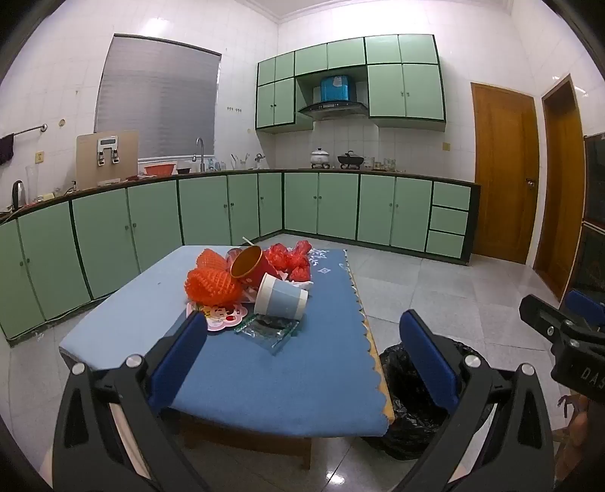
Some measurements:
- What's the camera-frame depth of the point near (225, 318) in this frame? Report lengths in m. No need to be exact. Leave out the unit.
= 0.4
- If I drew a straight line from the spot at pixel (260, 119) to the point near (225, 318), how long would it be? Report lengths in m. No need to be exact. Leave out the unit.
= 3.1
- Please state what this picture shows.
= The picture shows a kitchen with green cabinets and a cloth-covered table holding cups and brightly coloured bags, viewed from behind black gripper fingers.
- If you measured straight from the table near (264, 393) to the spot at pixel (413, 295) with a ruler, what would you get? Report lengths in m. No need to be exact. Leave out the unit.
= 1.5
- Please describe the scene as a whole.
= The scene is a tiled kitchen with green upper and lower cabinets, a dark countertop, a range hood above the cooking area and brown wooden doors on the right. In the foreground, a table covered with a blue cloth holds two cups, red and orange bags and a transparent packet. Black gripper fingers with blue pads extend into the view from the lower edge.
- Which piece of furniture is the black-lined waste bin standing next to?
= The table
